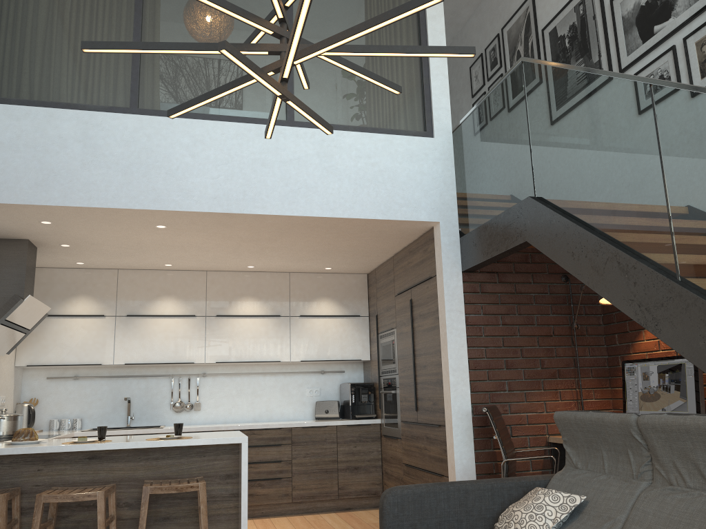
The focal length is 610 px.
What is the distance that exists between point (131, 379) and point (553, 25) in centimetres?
537

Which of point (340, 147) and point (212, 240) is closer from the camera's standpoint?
point (340, 147)

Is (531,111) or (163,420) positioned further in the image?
(163,420)

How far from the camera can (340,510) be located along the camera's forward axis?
5919 mm

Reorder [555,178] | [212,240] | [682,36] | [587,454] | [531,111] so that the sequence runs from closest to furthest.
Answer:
[587,454] → [555,178] → [531,111] → [682,36] → [212,240]

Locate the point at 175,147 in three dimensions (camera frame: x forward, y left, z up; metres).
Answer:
(4.37, 1.27, 0.84)

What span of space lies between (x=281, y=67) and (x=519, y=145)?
2519mm

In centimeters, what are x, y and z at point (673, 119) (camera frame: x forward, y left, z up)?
(270, -142, 64)

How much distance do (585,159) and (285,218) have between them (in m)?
2.15

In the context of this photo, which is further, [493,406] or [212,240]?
[212,240]

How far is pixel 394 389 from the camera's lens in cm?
617

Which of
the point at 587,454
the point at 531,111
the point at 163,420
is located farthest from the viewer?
the point at 163,420

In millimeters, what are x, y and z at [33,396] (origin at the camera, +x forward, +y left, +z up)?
(5957, 3114, -1286)

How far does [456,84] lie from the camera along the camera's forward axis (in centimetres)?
785

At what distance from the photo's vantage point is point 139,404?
6.18 m

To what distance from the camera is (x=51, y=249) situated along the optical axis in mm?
5229

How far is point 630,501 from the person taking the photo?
256 centimetres

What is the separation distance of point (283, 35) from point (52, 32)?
3301mm

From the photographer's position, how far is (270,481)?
19.0ft

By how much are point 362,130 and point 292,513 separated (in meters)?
3.62

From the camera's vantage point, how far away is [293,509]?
5817 mm

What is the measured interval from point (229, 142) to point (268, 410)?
10.3 ft

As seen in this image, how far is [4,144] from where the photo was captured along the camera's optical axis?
13.4ft
